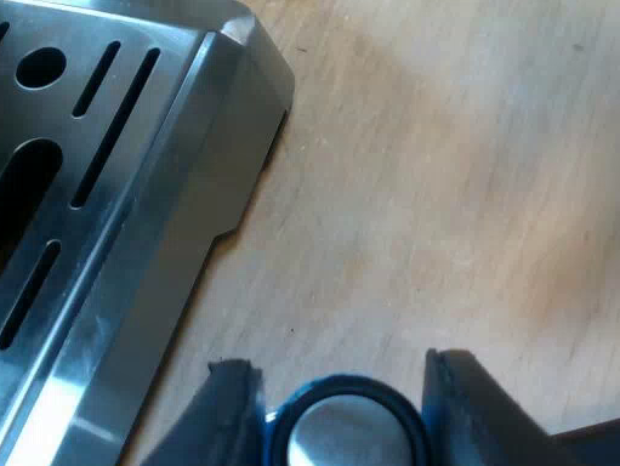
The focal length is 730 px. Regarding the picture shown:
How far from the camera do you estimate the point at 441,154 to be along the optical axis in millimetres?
295

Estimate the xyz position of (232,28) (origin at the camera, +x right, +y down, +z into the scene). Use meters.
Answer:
(-0.028, -0.074, 0.270)

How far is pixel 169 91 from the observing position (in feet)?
0.835

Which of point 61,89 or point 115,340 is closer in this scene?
point 115,340

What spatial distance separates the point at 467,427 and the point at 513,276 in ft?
0.589

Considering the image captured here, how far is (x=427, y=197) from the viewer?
0.941ft

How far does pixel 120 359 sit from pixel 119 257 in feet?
0.103

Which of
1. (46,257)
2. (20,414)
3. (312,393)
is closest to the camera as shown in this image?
(312,393)

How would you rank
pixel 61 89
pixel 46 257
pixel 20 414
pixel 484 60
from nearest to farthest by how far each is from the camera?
1. pixel 20 414
2. pixel 46 257
3. pixel 61 89
4. pixel 484 60

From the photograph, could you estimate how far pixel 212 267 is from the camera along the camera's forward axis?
286 mm

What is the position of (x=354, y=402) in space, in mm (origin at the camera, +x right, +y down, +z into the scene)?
(7, 25, 108)

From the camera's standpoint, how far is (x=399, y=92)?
0.312 meters

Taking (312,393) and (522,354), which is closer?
(312,393)

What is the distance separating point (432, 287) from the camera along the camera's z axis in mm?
269

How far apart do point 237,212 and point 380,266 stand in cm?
5.7

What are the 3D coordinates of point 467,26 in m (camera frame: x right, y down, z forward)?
(0.069, -0.090, 0.324)

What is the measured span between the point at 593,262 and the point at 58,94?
19.9 centimetres

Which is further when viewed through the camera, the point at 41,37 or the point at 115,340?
the point at 41,37

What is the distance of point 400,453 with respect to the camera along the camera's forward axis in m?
0.104

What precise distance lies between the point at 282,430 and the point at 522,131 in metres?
0.219

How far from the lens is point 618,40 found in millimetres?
308

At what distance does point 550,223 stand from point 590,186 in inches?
0.88

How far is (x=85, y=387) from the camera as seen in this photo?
0.710 feet
